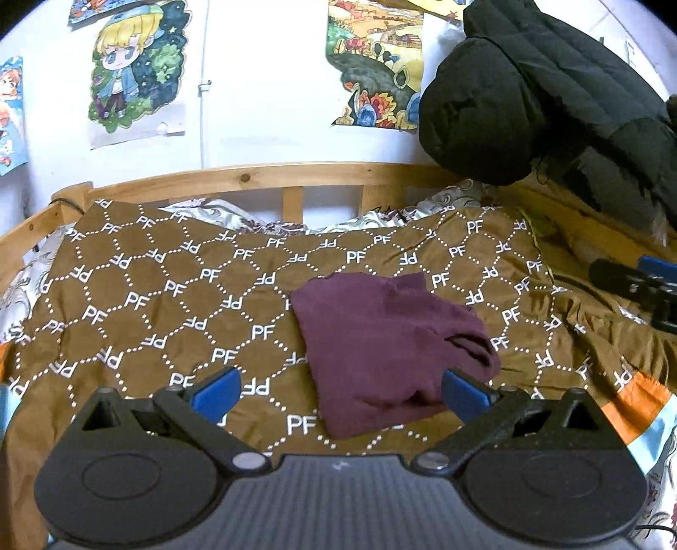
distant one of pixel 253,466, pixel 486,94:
Pixel 486,94.
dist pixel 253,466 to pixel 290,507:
1.5 centimeters.
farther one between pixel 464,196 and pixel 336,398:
Pixel 464,196.
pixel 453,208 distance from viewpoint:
59.0 centimeters.
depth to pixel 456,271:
54.2 centimeters.
